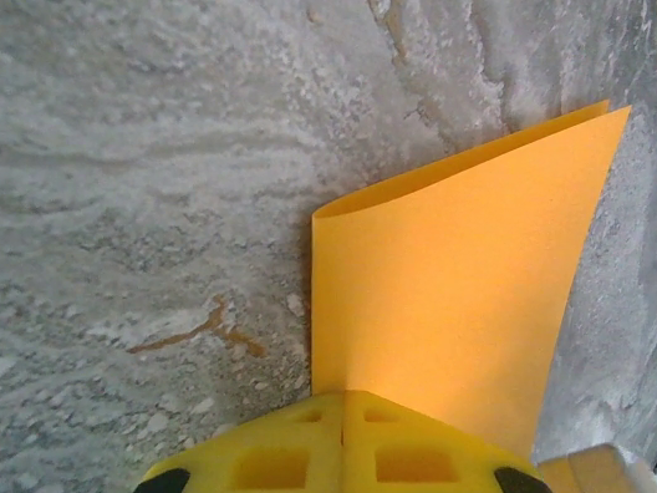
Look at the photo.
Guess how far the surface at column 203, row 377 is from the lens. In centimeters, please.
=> 7.0
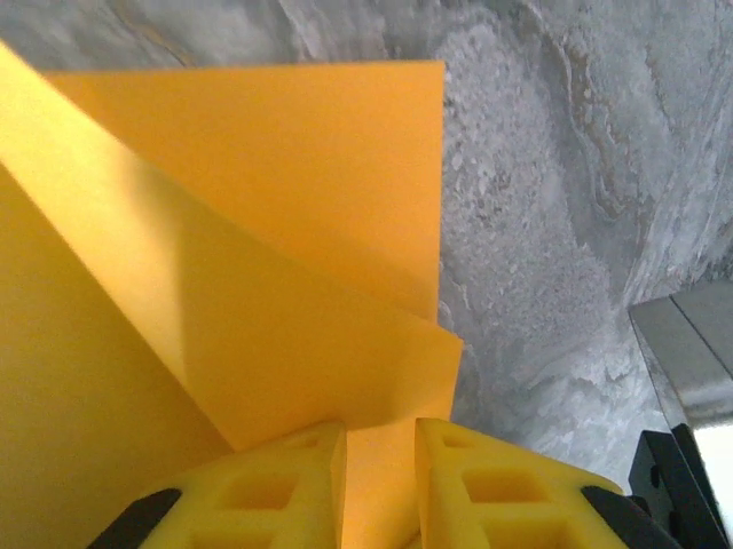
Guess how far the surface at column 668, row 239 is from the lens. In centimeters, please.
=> 23.2
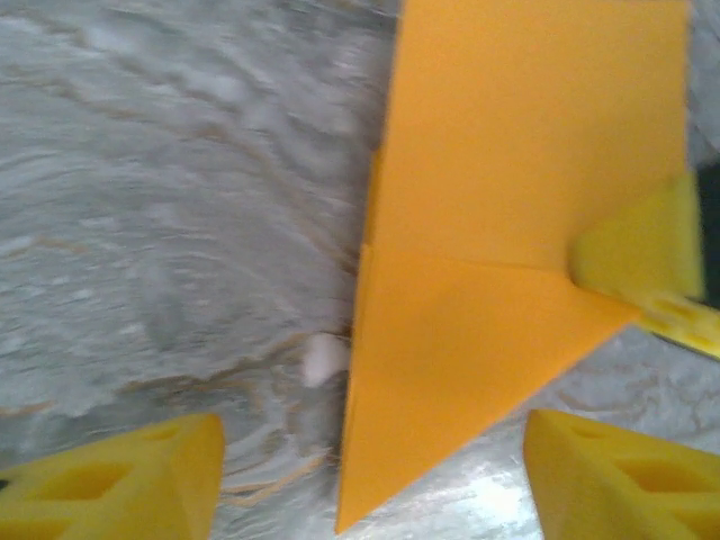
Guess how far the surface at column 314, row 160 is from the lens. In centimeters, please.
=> 16.8
